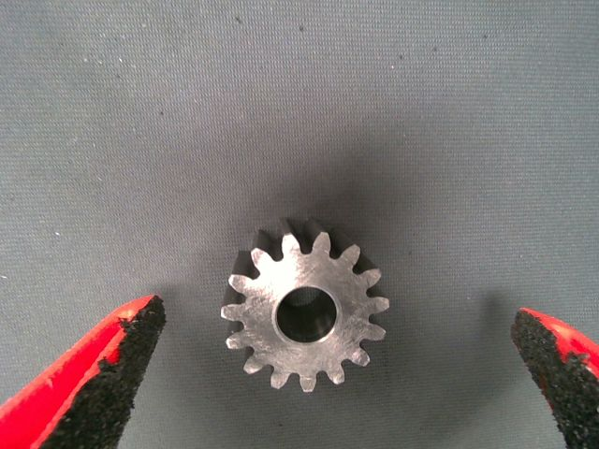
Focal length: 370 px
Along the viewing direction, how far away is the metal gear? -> 8.8 centimetres
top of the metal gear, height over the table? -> 2.8 centimetres
